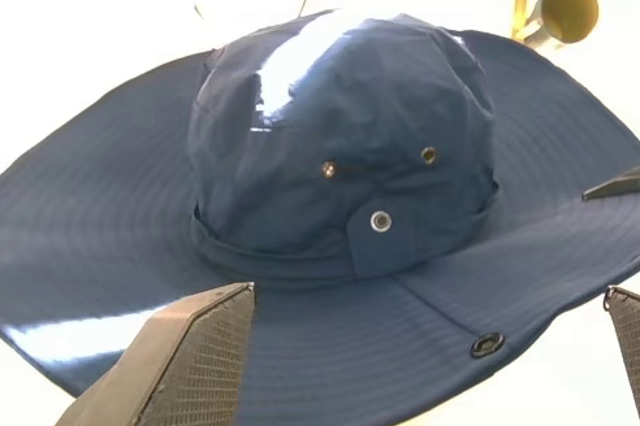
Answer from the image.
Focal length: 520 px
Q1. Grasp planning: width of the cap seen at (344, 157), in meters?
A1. 0.131 m.

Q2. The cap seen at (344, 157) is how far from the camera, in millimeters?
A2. 200 mm.

